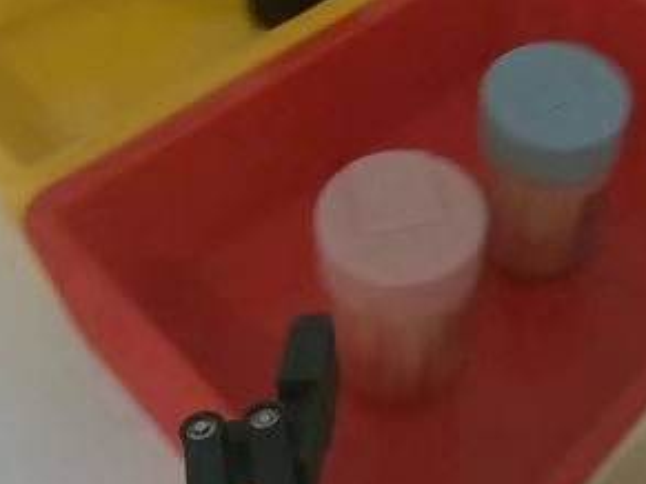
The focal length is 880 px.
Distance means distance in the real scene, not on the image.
As the crow flies, the spot at (236, 169) to the spot at (520, 283) is 12 centimetres.
As the crow flies, the spot at (578, 387) to the spot at (285, 7) is 22 centimetres.
As the crow flies, the spot at (218, 109) to the spot at (456, 254) is 11 centimetres.
The depth of the spot at (218, 109) is 33 centimetres.
The distance between the camera and the spot at (236, 169) comes out to 35 centimetres.
